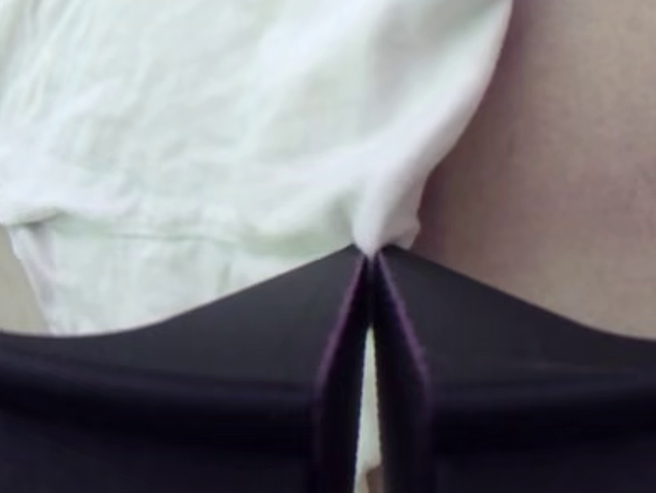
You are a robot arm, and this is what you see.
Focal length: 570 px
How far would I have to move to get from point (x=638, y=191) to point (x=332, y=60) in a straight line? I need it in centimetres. roughly 7.5 cm
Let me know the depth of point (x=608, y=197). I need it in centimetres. I'd say 10.8 cm.
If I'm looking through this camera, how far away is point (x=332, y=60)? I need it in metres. Around 0.128 m.
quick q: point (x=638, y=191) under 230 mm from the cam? Yes.
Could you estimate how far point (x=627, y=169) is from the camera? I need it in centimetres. The camera is 10.4 cm from point (x=627, y=169).
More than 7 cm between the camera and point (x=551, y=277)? Yes.
